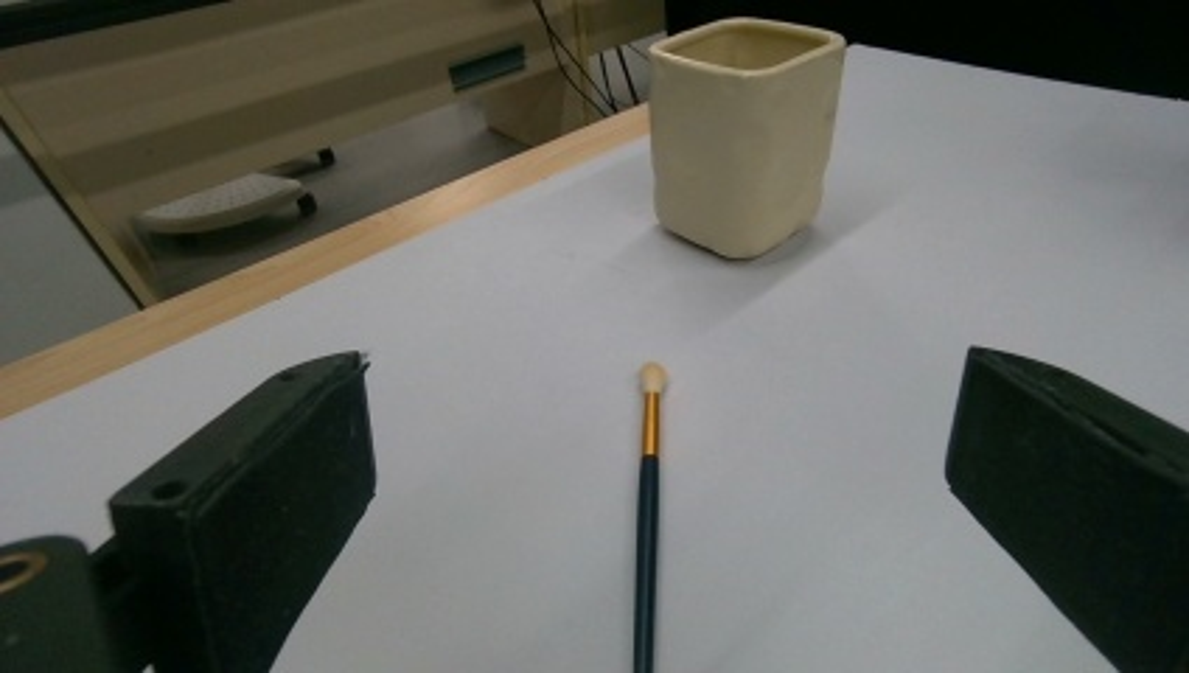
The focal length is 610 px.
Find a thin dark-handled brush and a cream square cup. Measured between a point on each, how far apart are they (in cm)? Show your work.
Thin dark-handled brush: at (646, 511), depth ≈ 22.7 cm
Cream square cup: at (747, 130), depth ≈ 29.4 cm
Difference in the image plane ≈ 17.4 cm
Depth difference = 29.4 - 22.7 = 6.7 cm
Total distance = sqrt(difference in the image plane^2 + depth difference^2) = sqrt(17.4^2 + 6.7^2) = 18.6 cm
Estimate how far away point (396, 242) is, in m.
0.448
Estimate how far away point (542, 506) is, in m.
0.239
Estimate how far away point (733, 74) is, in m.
0.281
